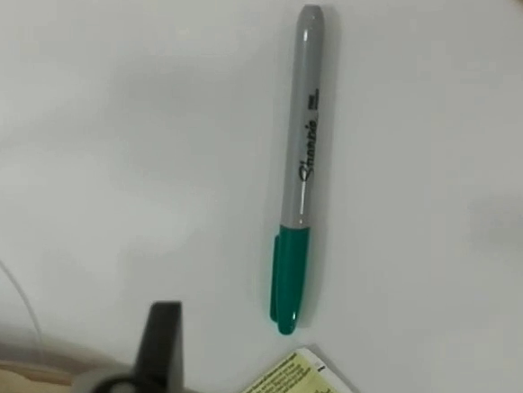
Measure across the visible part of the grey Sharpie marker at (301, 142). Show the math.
True size: about 13.5 cm
Edge pixels: (282, 333), (315, 5)
Size in the image = sqrt((315 - 282)^2 + (333 - 5)^2) = 330 px
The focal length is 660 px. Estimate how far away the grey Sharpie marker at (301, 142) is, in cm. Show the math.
Distance = focal length * true size / size in the image = 660 * 13.5 / 330 = 27.0 cm
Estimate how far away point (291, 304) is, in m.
0.284
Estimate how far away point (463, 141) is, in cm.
27.0
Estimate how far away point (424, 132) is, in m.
0.268
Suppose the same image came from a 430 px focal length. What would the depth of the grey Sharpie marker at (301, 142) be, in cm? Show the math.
Distance = focal length * true size / size in the image = 430 * 13.5 / 330 = 17.6 cm
